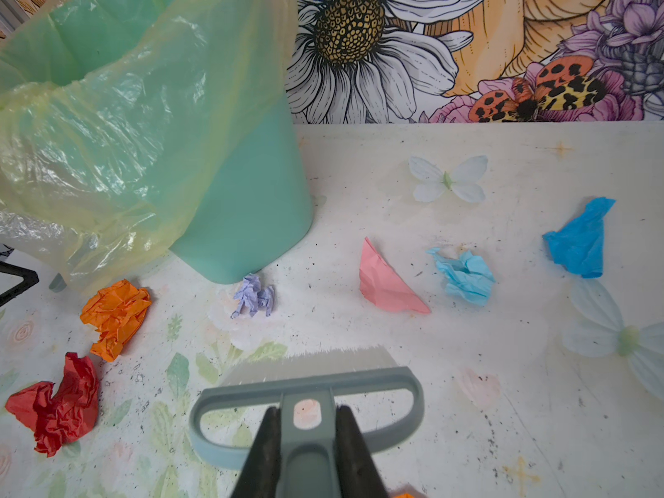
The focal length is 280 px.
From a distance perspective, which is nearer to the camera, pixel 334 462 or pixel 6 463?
pixel 334 462

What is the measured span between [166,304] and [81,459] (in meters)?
0.187

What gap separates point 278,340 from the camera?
1.072 feet

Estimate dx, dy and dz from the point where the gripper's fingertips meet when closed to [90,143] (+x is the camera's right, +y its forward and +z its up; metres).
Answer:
(-0.126, 0.056, 0.110)

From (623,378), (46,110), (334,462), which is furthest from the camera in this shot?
(623,378)

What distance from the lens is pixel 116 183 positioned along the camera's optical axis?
0.497 ft

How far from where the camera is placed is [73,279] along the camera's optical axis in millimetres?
185

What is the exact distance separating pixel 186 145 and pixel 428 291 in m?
0.280

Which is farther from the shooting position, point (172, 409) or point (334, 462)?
point (172, 409)

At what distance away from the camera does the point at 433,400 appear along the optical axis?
275mm

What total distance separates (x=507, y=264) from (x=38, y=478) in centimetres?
59.8

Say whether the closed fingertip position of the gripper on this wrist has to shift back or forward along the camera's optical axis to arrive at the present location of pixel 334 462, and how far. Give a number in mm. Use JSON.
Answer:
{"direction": "back", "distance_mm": 26}

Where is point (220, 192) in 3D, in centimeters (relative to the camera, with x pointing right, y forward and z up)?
(-10.5, 25.3, 4.8)

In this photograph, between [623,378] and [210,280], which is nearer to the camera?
[623,378]

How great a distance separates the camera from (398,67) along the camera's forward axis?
0.437m

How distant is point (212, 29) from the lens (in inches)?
6.34

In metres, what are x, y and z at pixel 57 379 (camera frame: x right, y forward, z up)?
(-0.385, 0.349, -0.171)

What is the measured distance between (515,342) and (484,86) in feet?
1.112

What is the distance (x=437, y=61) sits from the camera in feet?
1.376

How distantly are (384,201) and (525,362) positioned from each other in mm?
236

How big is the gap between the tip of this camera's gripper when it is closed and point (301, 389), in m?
0.010

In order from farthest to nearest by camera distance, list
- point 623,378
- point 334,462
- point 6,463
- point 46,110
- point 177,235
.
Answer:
point 6,463, point 623,378, point 177,235, point 46,110, point 334,462

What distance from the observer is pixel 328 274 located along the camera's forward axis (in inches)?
14.25

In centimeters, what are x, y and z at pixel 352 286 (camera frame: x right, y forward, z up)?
(2.3, 34.9, -4.5)

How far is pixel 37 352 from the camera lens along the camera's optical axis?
0.376 m

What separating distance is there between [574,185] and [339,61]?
355 mm

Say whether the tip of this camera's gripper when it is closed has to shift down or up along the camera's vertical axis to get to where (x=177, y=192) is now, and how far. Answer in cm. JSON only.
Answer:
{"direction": "up", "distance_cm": 8.9}
